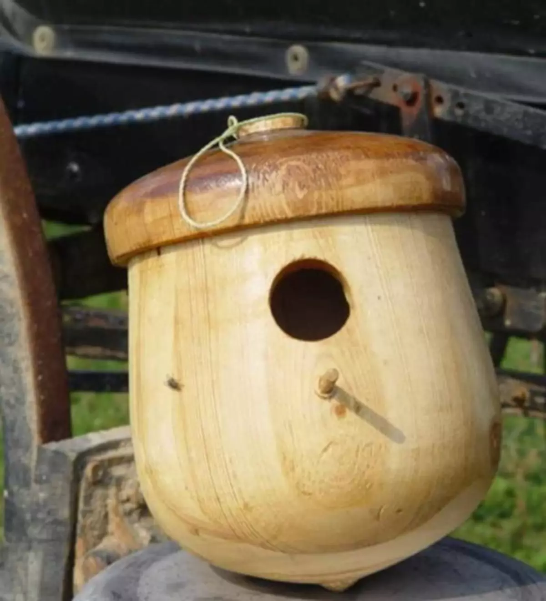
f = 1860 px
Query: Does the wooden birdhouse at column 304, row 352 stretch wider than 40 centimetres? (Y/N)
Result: N.
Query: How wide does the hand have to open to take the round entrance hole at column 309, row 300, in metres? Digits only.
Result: 0.037
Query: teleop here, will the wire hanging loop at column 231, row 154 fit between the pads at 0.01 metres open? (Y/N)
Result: N.
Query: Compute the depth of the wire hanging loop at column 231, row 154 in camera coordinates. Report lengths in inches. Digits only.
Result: 31.3
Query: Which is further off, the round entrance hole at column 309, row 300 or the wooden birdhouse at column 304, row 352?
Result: round entrance hole
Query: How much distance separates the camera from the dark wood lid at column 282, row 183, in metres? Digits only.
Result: 0.774
